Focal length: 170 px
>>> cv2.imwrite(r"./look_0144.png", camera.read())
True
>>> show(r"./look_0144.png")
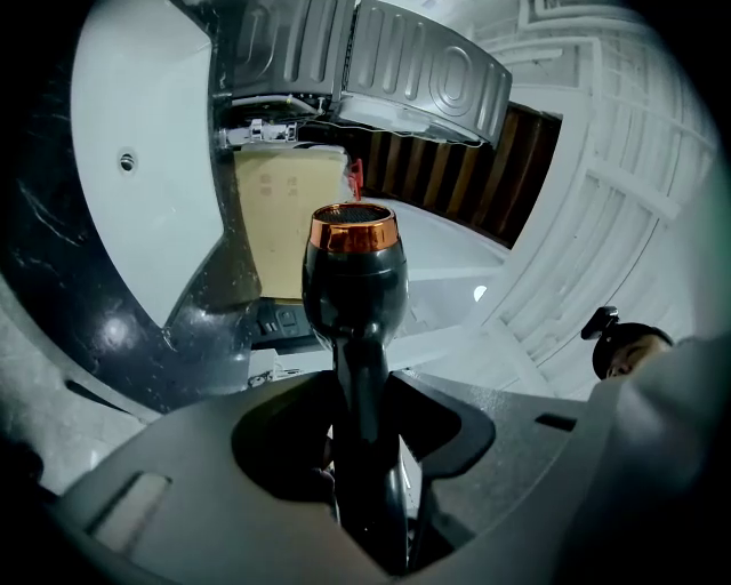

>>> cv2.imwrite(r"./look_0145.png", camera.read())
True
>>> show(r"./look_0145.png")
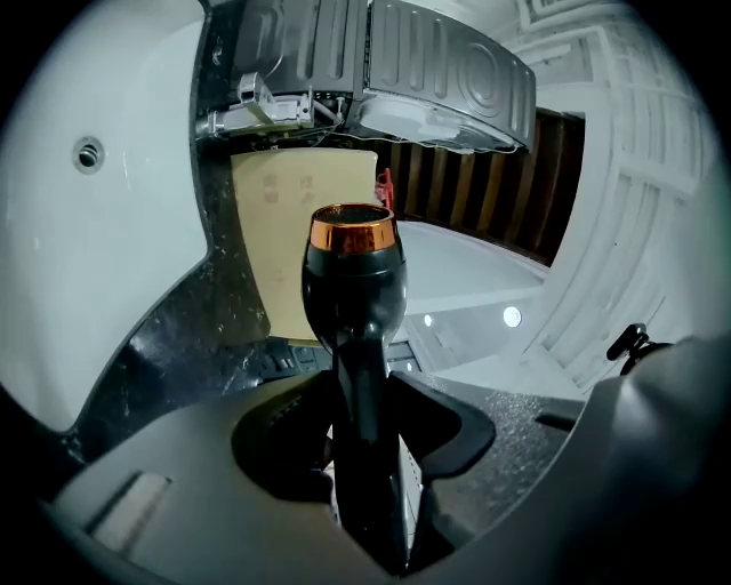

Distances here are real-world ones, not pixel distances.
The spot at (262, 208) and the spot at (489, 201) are 185 cm apart.
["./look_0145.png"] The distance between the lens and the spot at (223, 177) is 23 cm.
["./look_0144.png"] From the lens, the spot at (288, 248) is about 52 cm away.
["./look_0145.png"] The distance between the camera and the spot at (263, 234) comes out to 33 cm.
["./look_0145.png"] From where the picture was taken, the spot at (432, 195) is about 169 cm away.
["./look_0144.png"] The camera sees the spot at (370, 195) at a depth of 235 cm.
